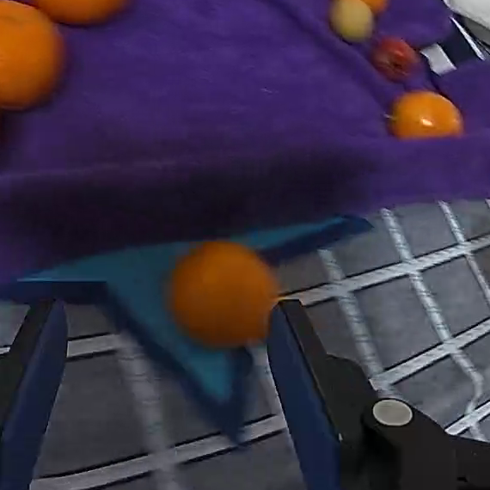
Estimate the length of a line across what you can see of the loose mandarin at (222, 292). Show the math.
Physical size ≈ 3.2 cm
Edges: (204, 345), (240, 243)
Apparent size = sqrt((240 - 204)^2 + (345 - 243)^2) = 108 px
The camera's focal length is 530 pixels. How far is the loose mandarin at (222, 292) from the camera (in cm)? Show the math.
Depth = focal length * physical size / apparent size = 530 * 3.2 / 108 = 15.7 cm
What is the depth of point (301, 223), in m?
0.195
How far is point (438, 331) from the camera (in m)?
0.191
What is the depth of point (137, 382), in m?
0.146
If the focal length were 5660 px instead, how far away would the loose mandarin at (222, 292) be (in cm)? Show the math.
Depth = focal length * physical size / apparent size = 5660 * 3.2 / 108 = 167.7 cm
